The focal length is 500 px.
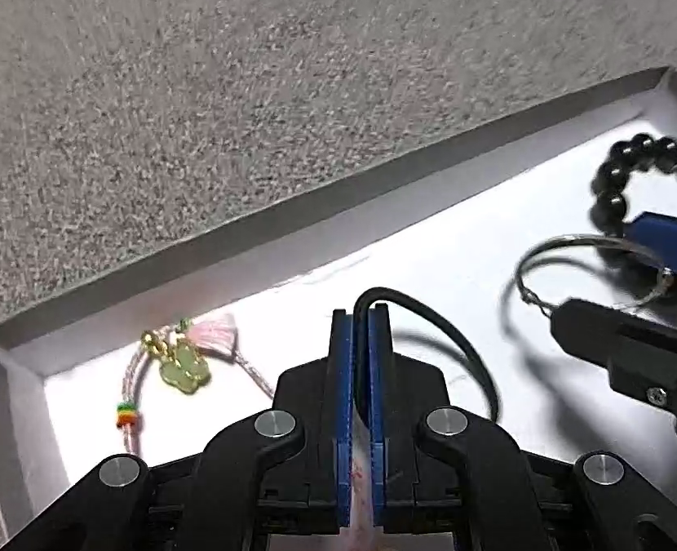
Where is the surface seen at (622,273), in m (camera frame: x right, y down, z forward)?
(0.107, 0.002, 0.169)

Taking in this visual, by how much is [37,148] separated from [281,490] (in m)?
0.19

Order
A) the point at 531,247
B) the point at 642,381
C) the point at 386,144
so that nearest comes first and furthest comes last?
the point at 642,381
the point at 531,247
the point at 386,144

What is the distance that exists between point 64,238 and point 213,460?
0.442 ft

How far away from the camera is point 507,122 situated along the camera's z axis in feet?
0.53

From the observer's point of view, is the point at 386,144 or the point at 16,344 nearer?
the point at 16,344

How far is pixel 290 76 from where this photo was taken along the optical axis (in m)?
0.21

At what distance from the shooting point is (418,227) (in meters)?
0.17

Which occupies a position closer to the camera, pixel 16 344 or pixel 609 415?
pixel 16 344

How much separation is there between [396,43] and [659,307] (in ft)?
0.56

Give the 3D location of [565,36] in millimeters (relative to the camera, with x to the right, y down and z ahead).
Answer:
(130, -133, 242)

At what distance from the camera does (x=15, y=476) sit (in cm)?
10.5

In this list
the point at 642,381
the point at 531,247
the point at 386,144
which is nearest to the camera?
the point at 642,381

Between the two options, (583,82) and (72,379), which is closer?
(72,379)

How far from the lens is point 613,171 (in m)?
0.18

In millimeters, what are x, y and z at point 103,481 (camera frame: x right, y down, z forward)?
(-37, 33, 69)

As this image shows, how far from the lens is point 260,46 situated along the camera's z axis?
8.72 inches

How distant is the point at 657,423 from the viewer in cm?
14.3

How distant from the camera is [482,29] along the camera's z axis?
0.783 ft

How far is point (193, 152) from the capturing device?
0.632ft

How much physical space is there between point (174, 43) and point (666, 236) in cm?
23.2

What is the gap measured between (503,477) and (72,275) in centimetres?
15.7

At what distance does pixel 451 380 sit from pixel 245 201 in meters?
0.10
